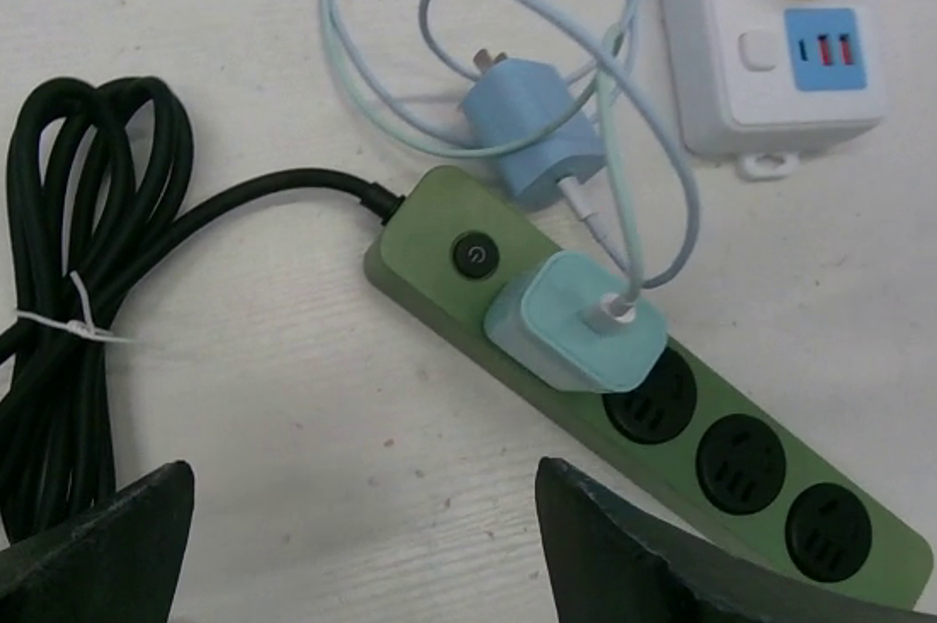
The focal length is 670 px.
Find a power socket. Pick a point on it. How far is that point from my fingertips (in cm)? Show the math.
Where the fingertips would meet: pixel (366, 471), depth ≈ 14.8 cm
Power socket: pixel (735, 468), depth ≈ 23.6 cm
Ahead = object depth - fingertip depth = 23.6 - 14.8 = 8.8 cm
Right of the fingertips ≈ 12.7 cm
Down from the fingertips ≈ 1.4 cm
Distance = √(ahead² + right² + down²) = √(8.8² + 12.7² + 1.4²) = 15.5 cm
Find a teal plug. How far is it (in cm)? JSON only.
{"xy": [578, 324], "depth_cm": 18.3}
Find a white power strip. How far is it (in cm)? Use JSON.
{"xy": [777, 50], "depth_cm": 25.2}
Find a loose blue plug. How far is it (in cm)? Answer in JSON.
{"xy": [532, 109], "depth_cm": 22.4}
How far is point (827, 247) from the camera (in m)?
0.287
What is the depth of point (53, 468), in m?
0.198
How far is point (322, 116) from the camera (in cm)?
24.7
